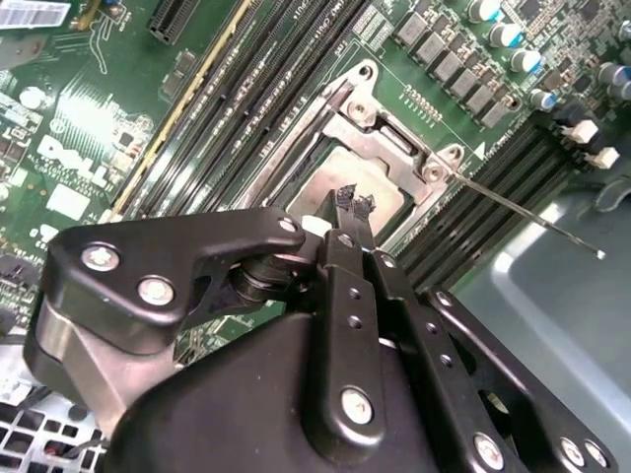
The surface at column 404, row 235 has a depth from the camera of 19 cm.
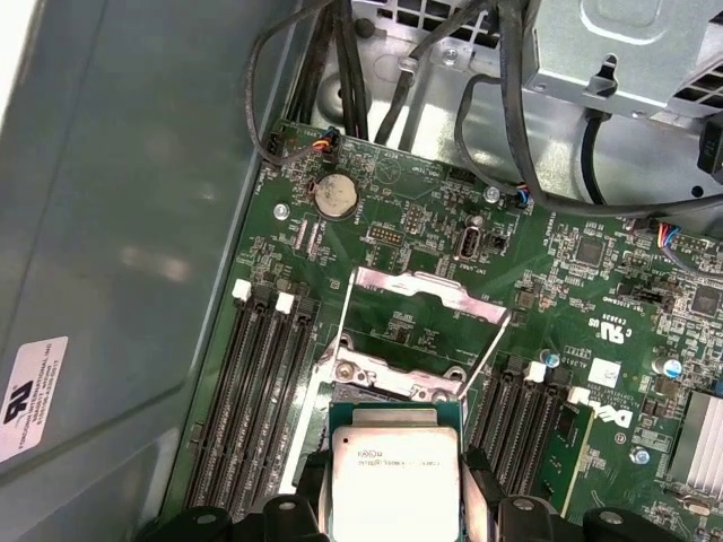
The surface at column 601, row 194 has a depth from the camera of 21 cm.
